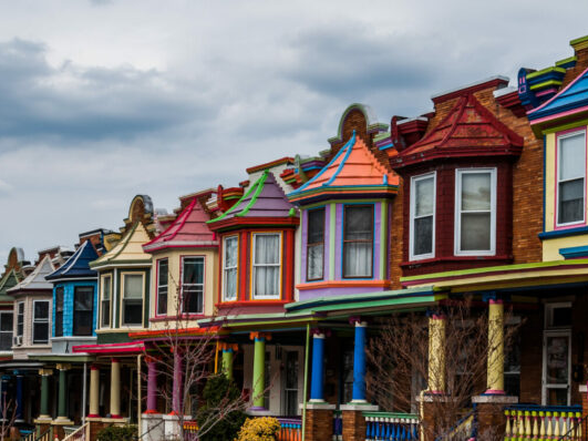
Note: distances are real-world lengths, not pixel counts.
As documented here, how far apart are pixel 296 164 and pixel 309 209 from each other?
2.53 meters

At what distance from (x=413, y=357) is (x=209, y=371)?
1329 centimetres

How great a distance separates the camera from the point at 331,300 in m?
24.2

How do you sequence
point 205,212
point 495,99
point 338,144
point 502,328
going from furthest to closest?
point 205,212
point 338,144
point 495,99
point 502,328

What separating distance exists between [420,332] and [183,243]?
13.7 m

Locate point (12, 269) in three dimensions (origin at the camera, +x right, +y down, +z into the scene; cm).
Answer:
(-1288, 226, 4888)

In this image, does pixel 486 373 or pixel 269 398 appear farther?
pixel 269 398

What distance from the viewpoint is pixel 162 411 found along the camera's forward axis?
36640 mm

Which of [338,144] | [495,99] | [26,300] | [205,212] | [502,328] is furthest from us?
[26,300]

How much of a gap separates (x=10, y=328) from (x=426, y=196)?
96.4 feet

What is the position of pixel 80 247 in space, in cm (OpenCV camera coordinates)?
(-842, 107, 4202)

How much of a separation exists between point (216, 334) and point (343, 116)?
676 centimetres

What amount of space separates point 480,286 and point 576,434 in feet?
11.3

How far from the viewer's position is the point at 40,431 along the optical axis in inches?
1580

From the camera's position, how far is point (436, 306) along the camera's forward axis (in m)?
21.1

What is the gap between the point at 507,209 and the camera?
74.1 feet

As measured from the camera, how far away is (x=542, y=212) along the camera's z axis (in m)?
22.0

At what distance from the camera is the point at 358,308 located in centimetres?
2355

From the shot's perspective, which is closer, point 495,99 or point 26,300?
point 495,99

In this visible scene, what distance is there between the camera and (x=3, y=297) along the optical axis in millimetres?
48226

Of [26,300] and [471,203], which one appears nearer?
[471,203]

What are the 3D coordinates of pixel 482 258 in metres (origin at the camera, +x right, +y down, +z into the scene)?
(3.98, 0.81, 22.49)

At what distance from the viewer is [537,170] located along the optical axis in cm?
2225
